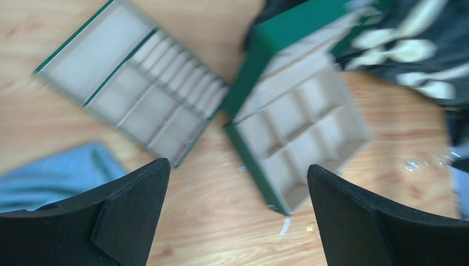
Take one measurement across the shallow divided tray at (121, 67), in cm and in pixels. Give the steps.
Actual size ≈ 16.8 cm
Opposite edges: (105, 121), (167, 33)
Size in the image = sqrt((167 - 105)^2 + (121 - 33)^2) = 108 px
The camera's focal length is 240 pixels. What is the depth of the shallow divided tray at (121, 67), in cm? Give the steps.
Distance = focal length * actual size / size in the image = 240 * 16.8 / 108 = 37.3 cm
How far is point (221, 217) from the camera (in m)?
0.395
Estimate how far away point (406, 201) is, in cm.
58.1
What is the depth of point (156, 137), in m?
0.363
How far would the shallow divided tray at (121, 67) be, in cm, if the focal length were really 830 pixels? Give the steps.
Distance = focal length * actual size / size in the image = 830 * 16.8 / 108 = 129.1 cm
